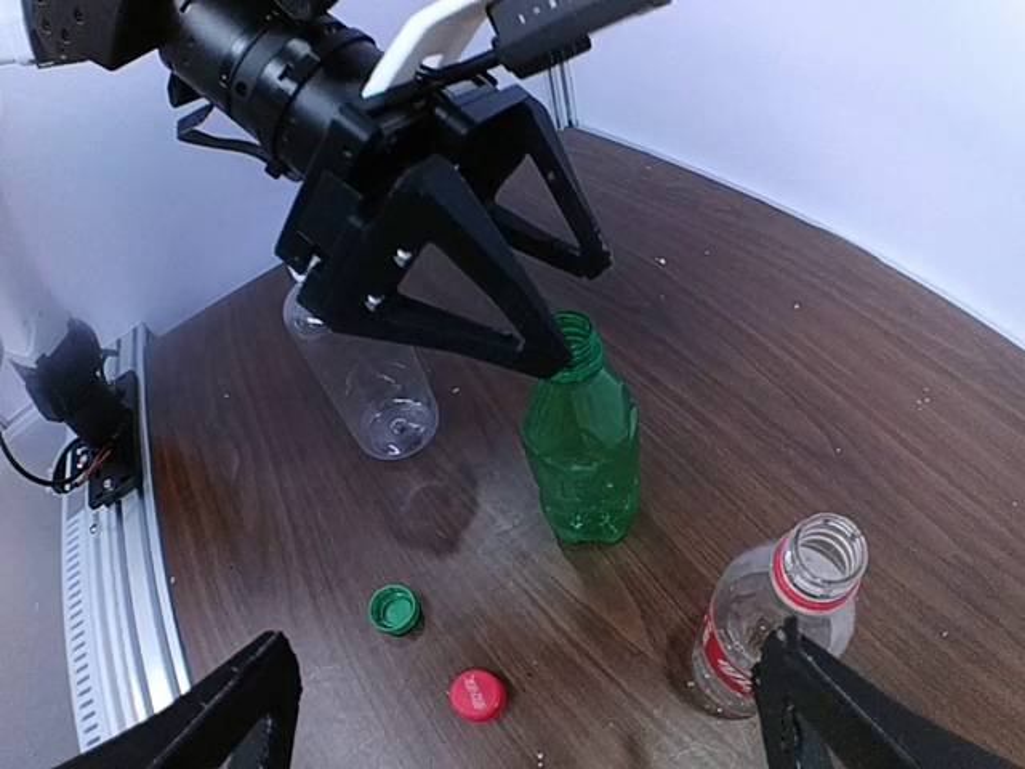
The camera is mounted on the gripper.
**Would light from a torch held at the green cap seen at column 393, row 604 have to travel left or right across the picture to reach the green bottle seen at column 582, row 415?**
Right.

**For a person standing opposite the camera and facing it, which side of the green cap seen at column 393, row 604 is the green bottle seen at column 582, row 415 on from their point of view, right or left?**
Left.

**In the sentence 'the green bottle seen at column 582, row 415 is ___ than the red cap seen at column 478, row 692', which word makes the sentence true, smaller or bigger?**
Bigger.

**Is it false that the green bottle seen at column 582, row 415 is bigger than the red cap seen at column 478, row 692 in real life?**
No.

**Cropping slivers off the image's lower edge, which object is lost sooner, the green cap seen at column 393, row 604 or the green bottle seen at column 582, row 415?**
The green cap.

